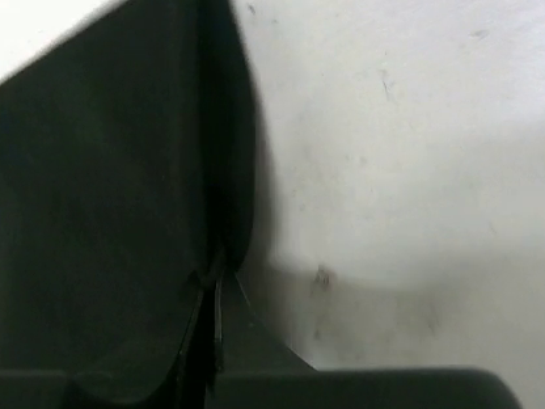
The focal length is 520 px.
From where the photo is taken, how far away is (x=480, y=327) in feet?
0.420

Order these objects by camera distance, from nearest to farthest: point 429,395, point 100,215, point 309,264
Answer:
point 429,395
point 309,264
point 100,215

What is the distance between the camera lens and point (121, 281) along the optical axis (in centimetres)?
20.6

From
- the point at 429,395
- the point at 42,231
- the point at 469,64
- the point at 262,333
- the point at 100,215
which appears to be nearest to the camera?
the point at 429,395

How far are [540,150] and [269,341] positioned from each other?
7.0 centimetres

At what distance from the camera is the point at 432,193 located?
0.129 meters

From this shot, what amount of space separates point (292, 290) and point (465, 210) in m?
0.061

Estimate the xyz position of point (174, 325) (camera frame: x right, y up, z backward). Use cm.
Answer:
(-1.9, -2.3, -9.8)

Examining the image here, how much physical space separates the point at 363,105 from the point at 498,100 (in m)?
0.033

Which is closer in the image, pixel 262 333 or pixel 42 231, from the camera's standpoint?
pixel 262 333

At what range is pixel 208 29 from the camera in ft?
0.521

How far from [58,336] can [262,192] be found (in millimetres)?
149

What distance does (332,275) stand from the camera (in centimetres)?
15.3

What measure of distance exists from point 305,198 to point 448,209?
1.65 inches

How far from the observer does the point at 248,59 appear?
0.512 ft

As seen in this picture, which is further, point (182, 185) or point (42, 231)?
point (42, 231)

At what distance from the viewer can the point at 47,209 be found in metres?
0.235

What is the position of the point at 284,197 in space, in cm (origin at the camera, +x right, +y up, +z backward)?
(0.4, 0.2, -15.8)

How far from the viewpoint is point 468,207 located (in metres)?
0.124

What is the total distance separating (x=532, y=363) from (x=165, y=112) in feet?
0.423

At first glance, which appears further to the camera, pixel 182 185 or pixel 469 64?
pixel 182 185

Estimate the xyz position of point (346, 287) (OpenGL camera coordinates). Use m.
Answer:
(0.021, -0.024, -0.151)

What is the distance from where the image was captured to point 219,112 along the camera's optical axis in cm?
16.2
